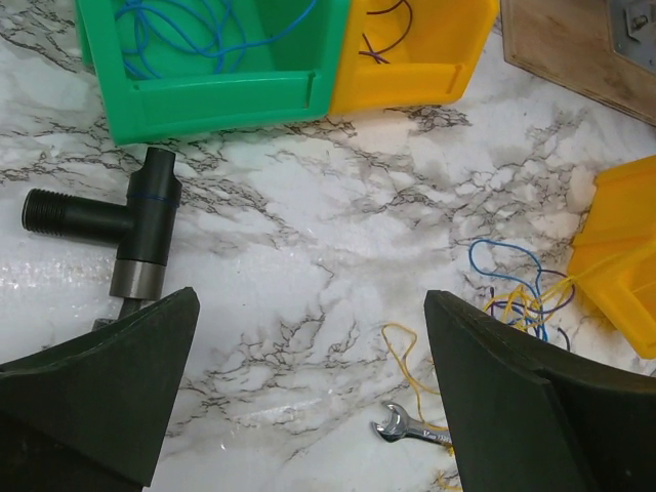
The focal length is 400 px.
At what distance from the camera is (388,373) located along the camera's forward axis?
10.79 inches

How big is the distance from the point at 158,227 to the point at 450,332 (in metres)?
0.147

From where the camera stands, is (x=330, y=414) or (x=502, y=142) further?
(x=502, y=142)

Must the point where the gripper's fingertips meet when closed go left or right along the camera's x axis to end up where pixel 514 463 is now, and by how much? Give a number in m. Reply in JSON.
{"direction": "right", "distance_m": 0.044}

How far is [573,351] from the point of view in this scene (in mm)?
374

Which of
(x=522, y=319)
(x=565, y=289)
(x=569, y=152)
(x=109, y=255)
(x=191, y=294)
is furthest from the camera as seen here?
(x=569, y=152)

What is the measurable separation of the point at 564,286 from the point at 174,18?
386mm

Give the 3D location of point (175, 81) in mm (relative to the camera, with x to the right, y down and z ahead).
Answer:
(-73, -79, 187)

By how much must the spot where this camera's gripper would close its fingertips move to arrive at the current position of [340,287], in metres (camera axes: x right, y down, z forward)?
(0.013, 0.005, 0.116)

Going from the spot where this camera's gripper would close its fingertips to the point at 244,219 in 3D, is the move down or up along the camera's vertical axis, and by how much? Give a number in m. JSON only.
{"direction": "up", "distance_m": 0.037}

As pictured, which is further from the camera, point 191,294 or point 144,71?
point 144,71

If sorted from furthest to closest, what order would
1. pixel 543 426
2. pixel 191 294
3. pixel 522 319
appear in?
pixel 522 319, pixel 191 294, pixel 543 426

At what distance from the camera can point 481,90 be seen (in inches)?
14.19

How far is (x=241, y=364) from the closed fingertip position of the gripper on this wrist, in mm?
102

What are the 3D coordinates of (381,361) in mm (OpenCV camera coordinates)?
(35, 75, 273)

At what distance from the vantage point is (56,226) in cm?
18.1

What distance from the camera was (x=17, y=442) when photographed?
0.063 m

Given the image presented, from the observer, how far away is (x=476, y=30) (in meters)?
0.265

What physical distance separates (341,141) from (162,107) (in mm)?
128

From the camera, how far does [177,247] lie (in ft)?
0.724

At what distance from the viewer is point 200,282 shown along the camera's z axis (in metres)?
0.224

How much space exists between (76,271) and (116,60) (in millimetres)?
101

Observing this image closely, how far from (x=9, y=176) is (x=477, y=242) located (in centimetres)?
31.0

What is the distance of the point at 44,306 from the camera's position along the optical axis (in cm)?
18.8

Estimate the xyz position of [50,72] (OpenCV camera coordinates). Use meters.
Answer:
(-0.143, -0.091, 0.203)

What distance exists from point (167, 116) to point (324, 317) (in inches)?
5.73

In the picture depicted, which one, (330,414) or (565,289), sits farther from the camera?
(565,289)
